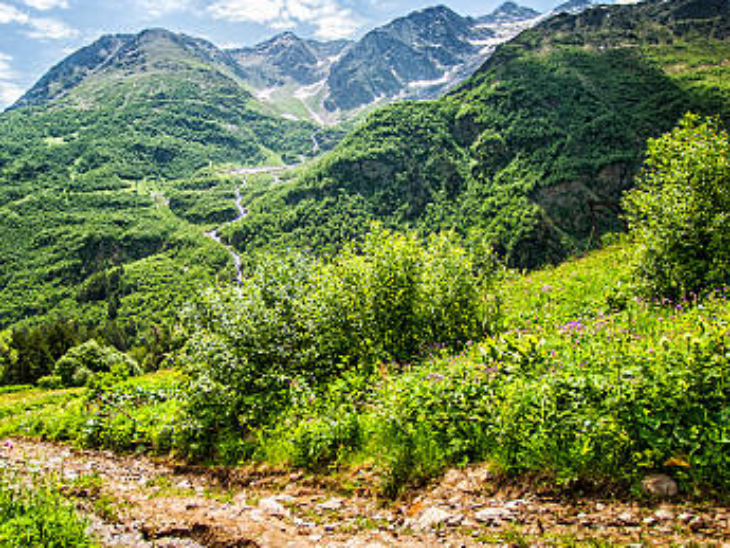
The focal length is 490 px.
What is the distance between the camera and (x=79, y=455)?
1154 centimetres

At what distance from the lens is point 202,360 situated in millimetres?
11409

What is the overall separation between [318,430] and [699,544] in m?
5.39

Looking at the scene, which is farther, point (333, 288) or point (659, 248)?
point (659, 248)

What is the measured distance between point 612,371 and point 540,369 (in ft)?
4.31

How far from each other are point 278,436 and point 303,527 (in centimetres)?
297

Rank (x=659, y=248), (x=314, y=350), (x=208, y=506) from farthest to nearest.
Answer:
1. (x=659, y=248)
2. (x=314, y=350)
3. (x=208, y=506)

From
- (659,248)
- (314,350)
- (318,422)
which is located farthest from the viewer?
(659,248)

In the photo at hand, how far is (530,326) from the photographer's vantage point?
13893 mm

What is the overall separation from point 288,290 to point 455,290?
4.38 m

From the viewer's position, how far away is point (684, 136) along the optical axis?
64.8 feet

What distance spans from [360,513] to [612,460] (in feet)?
10.8

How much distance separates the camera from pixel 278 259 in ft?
45.2

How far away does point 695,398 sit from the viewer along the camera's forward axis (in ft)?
22.8

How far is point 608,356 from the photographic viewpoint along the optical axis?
8107mm

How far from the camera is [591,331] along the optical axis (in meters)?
11.1

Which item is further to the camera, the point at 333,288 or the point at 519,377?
the point at 333,288

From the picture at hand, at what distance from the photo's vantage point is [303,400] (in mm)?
10526

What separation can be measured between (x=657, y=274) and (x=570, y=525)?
12590mm

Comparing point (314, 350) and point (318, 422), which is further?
point (314, 350)

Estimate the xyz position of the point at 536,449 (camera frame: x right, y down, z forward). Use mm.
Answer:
(2144, 2367, 7411)

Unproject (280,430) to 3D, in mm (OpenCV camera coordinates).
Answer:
(-1857, 3216, 9943)

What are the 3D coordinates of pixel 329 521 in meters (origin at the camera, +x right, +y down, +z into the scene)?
(-0.63, 3.57, 7.22)
